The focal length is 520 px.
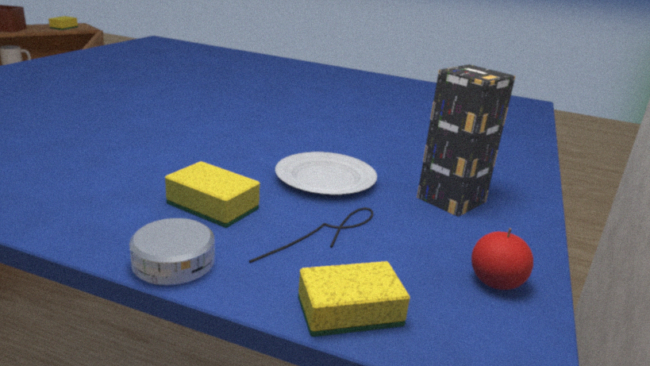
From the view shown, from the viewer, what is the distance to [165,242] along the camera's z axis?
53.3 cm

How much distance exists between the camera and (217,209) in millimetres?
631

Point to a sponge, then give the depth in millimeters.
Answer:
(351, 298), 472 millimeters

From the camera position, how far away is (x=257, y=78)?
129.6 cm

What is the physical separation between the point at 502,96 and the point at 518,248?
0.23 metres

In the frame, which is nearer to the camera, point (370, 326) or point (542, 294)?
point (370, 326)

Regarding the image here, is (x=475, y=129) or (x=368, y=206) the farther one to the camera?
(x=368, y=206)

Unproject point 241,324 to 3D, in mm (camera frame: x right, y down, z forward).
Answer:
(-78, 131, 485)

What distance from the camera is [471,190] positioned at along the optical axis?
0.71m

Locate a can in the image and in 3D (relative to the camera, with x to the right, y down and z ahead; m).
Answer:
[172, 252], at (-0.151, 0.069, 0.518)

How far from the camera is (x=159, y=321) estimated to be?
1763 millimetres

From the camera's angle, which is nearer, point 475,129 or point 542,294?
point 542,294

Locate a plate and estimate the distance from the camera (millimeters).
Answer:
(325,172), 800 millimeters

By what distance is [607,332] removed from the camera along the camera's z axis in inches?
45.74

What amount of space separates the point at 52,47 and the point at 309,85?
4.463 ft

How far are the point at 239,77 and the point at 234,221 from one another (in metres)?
0.73

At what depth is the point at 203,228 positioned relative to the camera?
22.21 inches

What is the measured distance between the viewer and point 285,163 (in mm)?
797

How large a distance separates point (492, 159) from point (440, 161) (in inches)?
3.00

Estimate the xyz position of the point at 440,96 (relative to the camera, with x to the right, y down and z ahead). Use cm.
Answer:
(15.2, -11.4, 68.3)
